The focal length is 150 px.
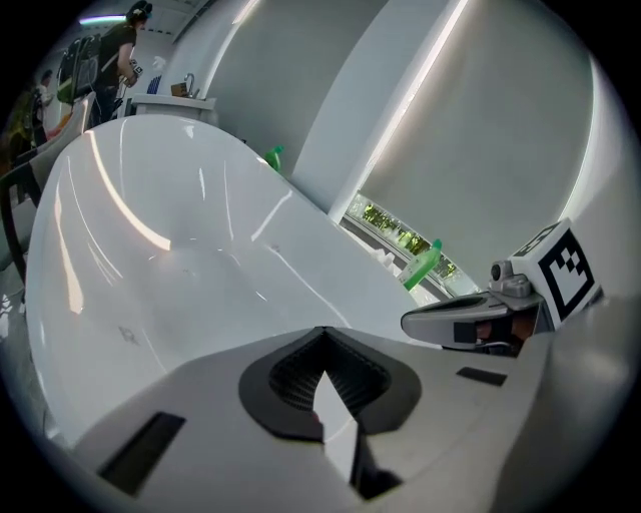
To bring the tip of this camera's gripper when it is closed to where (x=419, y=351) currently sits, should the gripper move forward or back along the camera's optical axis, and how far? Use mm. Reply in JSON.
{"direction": "back", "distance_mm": 52}

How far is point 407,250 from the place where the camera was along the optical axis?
71.9 cm

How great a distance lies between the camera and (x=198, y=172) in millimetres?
506

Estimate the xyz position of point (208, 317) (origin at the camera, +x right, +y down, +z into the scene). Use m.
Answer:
(-0.390, 0.217, 0.433)

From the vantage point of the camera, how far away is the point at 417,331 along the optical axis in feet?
0.42

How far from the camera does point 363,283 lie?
414 millimetres

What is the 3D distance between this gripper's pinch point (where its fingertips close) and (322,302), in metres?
0.40

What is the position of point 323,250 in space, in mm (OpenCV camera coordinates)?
(6, -12, 455)

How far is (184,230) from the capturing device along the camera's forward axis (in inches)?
21.82

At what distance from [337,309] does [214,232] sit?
63.4cm

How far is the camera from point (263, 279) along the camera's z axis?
0.59 m

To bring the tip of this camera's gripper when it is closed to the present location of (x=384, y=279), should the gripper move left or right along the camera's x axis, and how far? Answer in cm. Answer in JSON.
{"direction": "right", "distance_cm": 16.1}

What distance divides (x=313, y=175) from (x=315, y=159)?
0.180 ft

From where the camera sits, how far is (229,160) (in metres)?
0.53

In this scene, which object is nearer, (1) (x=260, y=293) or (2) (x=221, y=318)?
(2) (x=221, y=318)

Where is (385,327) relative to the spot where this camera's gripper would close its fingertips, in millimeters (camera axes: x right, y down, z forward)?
(172, 150, 272)

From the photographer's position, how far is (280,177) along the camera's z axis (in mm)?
485

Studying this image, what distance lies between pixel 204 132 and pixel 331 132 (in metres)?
0.57

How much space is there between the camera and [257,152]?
2.470 feet

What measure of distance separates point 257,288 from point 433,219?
746 mm

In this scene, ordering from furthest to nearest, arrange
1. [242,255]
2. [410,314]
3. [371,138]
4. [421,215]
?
[242,255] → [421,215] → [371,138] → [410,314]

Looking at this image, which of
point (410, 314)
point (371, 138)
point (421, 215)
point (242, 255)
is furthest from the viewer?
point (242, 255)

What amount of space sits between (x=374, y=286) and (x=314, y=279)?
7.47 inches

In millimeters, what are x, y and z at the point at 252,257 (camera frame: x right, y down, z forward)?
(-286, 9, 602)

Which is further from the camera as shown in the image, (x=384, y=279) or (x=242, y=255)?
(x=242, y=255)

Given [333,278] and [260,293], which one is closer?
[333,278]

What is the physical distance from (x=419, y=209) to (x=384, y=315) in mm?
398
